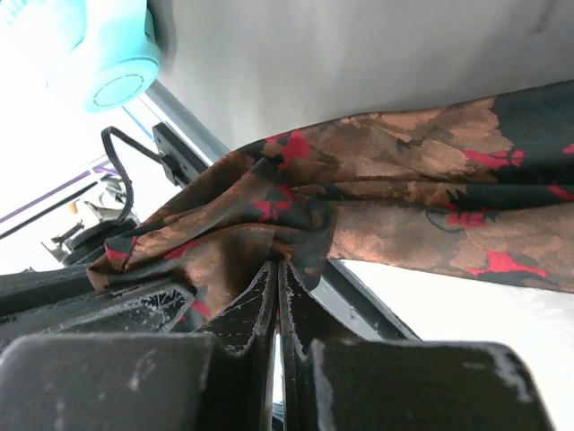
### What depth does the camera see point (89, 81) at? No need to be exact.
around 0.19 metres

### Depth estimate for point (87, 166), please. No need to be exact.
around 0.58 metres

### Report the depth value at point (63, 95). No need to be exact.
around 0.20 metres

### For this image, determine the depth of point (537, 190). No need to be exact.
around 0.09 metres

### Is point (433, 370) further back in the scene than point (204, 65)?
no

